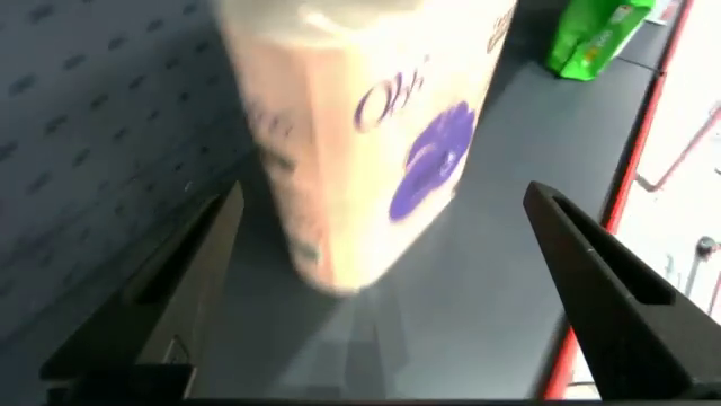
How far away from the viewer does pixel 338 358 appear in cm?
23.7

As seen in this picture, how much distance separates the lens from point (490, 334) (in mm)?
245

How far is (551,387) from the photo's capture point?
8.87 inches

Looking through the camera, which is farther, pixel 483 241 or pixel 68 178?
pixel 483 241

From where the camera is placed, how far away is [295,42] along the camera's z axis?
4.72 inches

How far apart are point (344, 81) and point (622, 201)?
303 mm

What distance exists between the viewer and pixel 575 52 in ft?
1.37

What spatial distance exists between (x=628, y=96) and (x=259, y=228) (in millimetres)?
418

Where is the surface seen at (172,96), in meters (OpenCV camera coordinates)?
(-0.128, -0.080, 0.251)

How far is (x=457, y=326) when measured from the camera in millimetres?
249

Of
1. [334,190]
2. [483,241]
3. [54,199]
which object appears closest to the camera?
[334,190]

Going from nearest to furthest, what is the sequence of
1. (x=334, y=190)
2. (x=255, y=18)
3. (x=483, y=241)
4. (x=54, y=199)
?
1. (x=255, y=18)
2. (x=334, y=190)
3. (x=54, y=199)
4. (x=483, y=241)

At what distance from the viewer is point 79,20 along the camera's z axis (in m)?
0.19

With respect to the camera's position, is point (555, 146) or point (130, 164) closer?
point (130, 164)

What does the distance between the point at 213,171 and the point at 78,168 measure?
0.333 feet

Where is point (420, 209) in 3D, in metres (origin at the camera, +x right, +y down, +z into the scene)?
(0.042, -0.002, 0.250)

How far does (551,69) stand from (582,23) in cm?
5.4

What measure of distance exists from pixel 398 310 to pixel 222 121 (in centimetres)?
20.1

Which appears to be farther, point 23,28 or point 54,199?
point 54,199

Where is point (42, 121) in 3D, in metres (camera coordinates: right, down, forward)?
(-0.173, -0.050, 0.200)

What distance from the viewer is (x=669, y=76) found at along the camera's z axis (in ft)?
1.47

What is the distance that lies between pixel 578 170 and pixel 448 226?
0.461 ft

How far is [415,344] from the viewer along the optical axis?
242 millimetres
